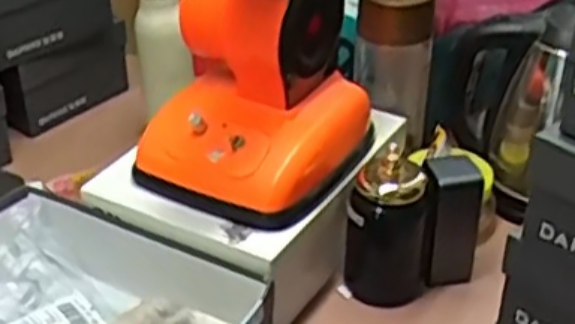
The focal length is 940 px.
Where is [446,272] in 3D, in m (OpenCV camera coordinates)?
(0.162, 0.113, 0.965)

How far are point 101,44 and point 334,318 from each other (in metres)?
0.516

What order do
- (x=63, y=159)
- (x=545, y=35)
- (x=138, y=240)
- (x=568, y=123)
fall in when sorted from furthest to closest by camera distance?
(x=63, y=159)
(x=545, y=35)
(x=138, y=240)
(x=568, y=123)

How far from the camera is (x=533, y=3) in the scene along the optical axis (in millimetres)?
1112

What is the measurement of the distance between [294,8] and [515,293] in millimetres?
311

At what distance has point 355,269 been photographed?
94.2cm

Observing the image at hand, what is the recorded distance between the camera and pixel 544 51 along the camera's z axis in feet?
3.325

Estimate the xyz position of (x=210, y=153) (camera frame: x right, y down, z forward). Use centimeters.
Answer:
(-7.2, -0.8, 87.7)

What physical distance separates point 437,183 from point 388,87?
194 mm

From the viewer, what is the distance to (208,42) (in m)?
0.895

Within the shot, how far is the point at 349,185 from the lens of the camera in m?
0.892

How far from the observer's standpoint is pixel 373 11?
3.293 ft

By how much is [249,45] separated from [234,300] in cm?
23.6

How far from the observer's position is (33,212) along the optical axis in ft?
3.070

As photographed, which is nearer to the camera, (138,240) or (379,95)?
(138,240)

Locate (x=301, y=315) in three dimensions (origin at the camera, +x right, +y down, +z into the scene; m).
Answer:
(0.014, 0.151, 0.921)

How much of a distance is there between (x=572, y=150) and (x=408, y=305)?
0.322 metres

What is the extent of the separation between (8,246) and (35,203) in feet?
0.179

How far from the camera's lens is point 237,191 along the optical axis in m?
0.865

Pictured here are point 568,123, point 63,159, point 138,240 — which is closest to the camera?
point 568,123

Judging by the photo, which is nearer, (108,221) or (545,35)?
(108,221)

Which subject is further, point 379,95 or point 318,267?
point 379,95

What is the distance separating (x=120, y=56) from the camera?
4.069 feet
